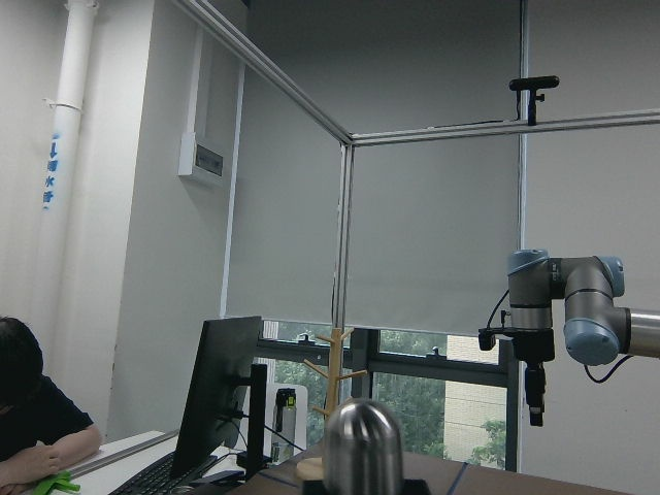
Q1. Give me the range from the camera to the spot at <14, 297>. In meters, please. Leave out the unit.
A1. 2.280

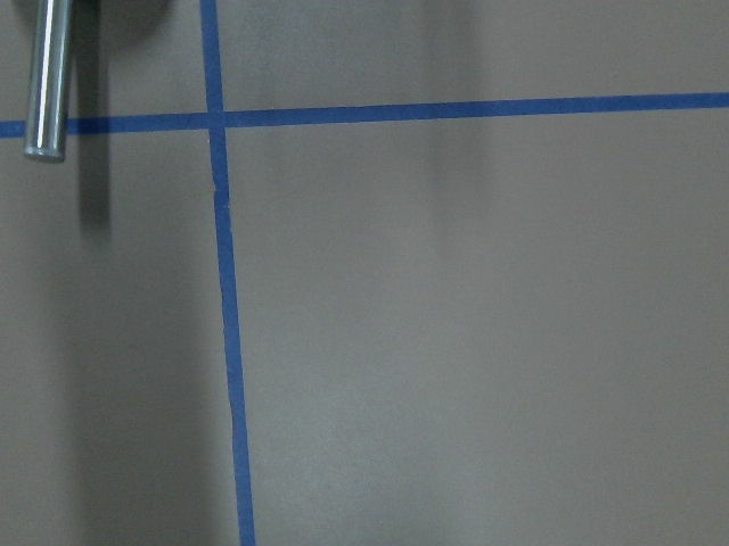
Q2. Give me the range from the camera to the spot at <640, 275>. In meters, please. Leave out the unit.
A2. 0.357

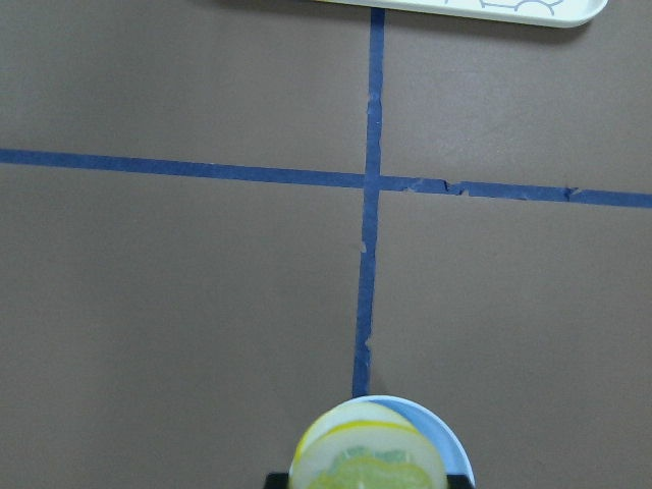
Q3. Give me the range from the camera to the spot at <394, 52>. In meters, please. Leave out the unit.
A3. 0.328

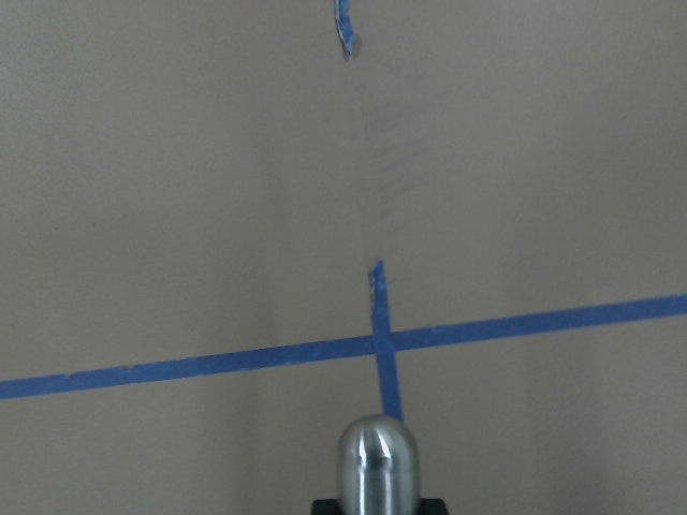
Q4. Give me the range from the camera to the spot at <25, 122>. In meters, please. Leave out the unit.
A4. 0.269

